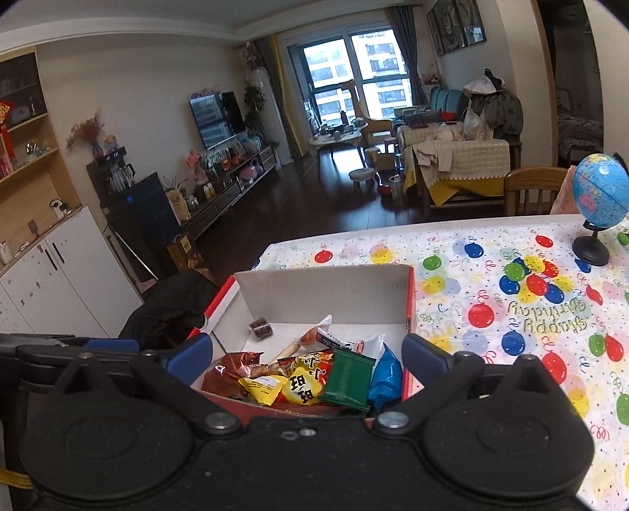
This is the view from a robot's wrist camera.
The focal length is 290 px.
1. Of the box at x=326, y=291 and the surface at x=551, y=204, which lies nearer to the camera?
The box at x=326, y=291
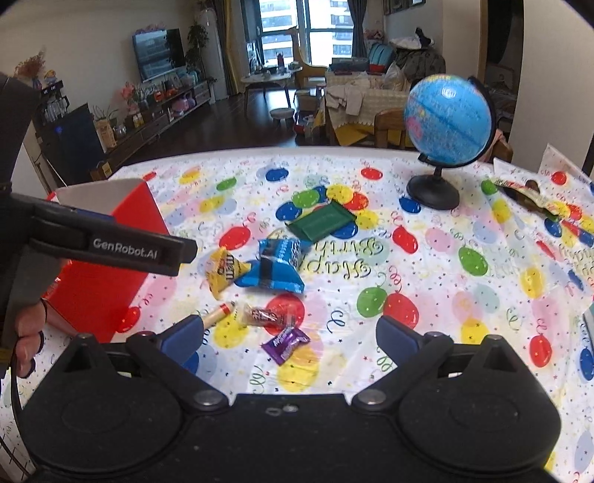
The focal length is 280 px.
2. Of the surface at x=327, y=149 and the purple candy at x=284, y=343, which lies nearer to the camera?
The purple candy at x=284, y=343
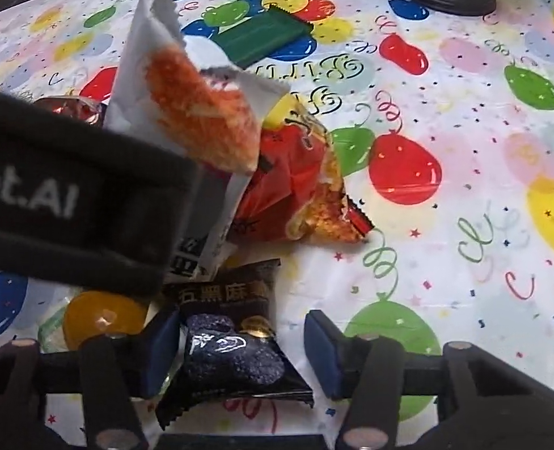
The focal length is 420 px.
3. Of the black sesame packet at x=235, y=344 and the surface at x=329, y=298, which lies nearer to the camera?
The black sesame packet at x=235, y=344
